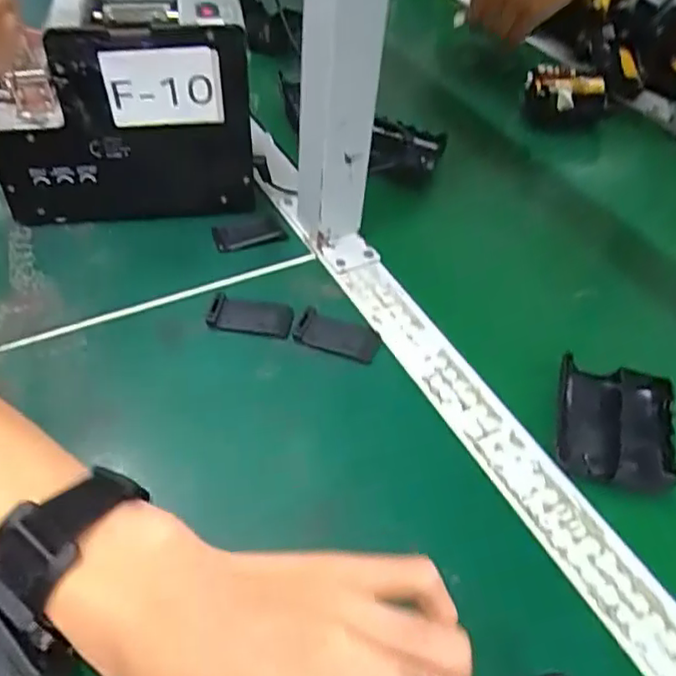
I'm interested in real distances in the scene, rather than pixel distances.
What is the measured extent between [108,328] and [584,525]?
31.5 centimetres

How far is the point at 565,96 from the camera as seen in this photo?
63.7 centimetres

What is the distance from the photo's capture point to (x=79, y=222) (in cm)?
48.5

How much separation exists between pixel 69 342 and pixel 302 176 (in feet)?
0.745

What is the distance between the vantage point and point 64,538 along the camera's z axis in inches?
9.60

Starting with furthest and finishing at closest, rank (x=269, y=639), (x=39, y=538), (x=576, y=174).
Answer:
(x=576, y=174) > (x=39, y=538) > (x=269, y=639)

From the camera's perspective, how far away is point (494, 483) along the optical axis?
36.0 cm

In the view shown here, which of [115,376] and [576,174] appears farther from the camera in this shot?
[576,174]

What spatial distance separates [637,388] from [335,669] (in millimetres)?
285

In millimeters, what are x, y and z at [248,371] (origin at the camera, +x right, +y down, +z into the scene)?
(-57, 21, 407)

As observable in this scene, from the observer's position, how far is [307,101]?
0.466 m

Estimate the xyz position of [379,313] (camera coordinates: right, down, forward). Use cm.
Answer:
(2.9, -1.7, 44.6)

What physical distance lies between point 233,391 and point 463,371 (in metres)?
0.150

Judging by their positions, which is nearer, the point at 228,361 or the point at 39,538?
the point at 39,538

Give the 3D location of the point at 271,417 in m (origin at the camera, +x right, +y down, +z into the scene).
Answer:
(-0.042, 0.050, 0.398)

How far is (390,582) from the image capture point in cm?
24.1

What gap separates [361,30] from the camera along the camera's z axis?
39.2 cm

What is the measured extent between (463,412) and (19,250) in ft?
1.105

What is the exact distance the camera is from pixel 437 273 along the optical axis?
63.2 cm

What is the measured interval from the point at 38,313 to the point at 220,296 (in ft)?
0.395

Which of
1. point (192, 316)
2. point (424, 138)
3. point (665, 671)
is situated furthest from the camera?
point (424, 138)

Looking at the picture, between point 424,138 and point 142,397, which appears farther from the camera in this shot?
point 424,138

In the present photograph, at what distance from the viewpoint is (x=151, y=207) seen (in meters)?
0.494
